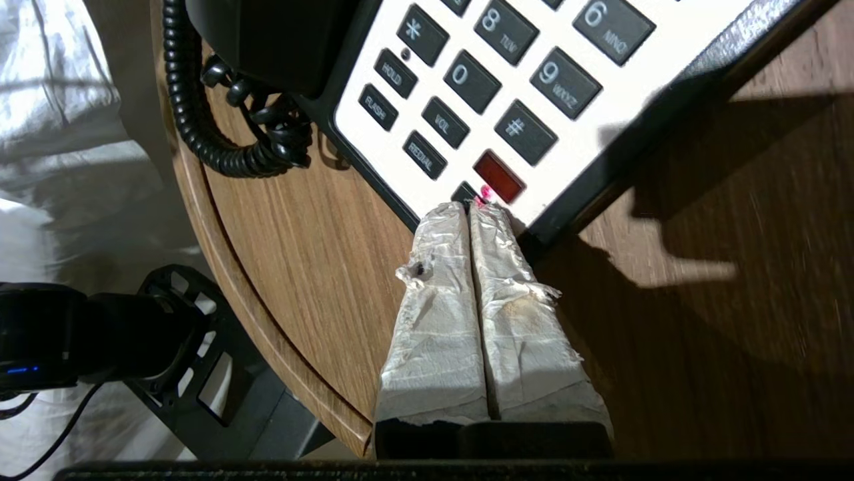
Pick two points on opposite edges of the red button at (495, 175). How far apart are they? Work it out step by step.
Physical size ≈ 1.4 cm
Edge pixels: (479, 159), (517, 196)
Apparent size = √((517 − 479)² + (196 − 159)²) = 53 px
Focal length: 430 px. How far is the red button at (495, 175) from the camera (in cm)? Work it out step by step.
Depth = focal length × physical size / apparent size = 430 × 1.4 / 53 = 11.4 cm
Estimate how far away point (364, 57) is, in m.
0.13
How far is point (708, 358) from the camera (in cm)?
13.1
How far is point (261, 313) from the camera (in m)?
0.23
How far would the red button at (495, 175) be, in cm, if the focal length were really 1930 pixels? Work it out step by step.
Depth = focal length × physical size / apparent size = 1930 × 1.4 / 53 = 51.0 cm
